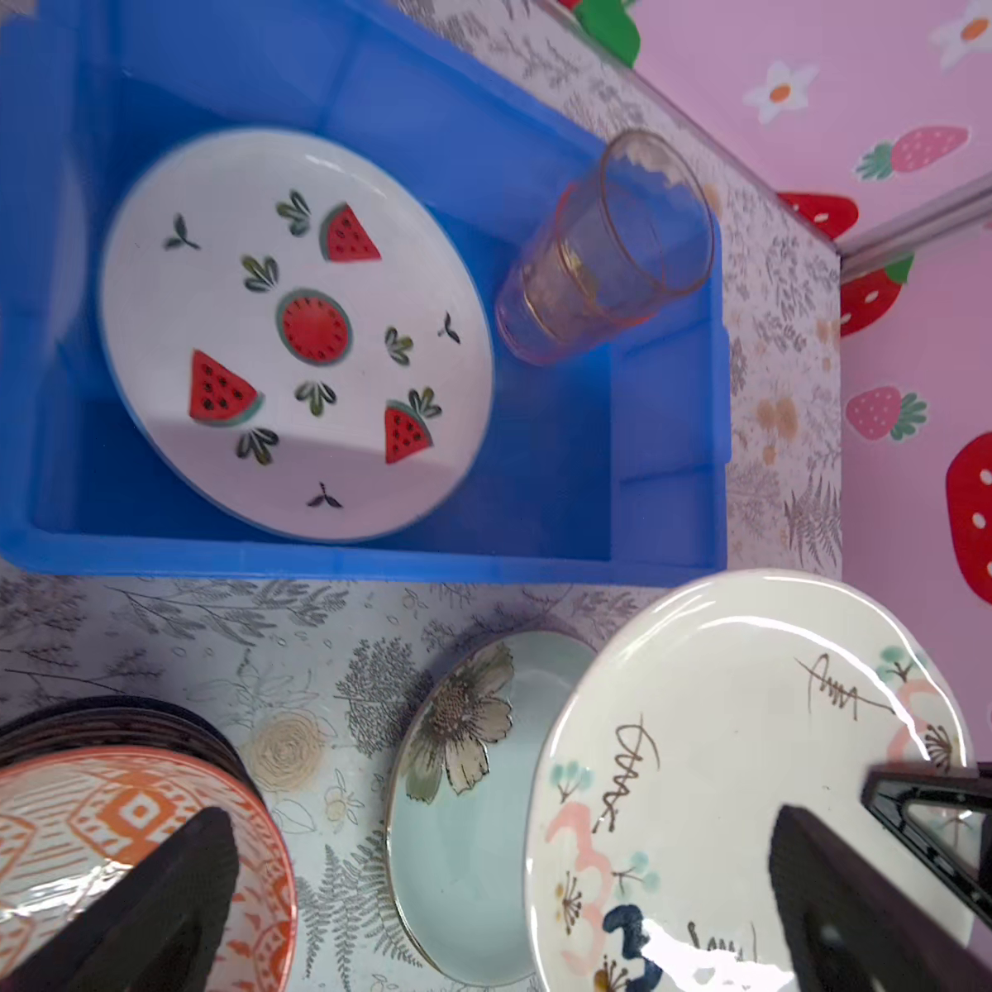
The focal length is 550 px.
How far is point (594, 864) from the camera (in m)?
0.211
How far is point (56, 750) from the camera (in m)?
0.158
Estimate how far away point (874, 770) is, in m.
0.241
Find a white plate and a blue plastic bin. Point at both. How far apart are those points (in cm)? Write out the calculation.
White plate: pixel (224, 277), depth ~ 27.9 cm
Blue plastic bin: pixel (588, 498), depth ~ 42.4 cm
Gap across the image ~ 22.6 cm
Depth gap = 42.4 - 27.9 = 14.5 cm
Total distance = sqrt(gap across the image**2 + depth gap**2) = sqrt(22.6**2 + 14.5**2) = 26.9 cm
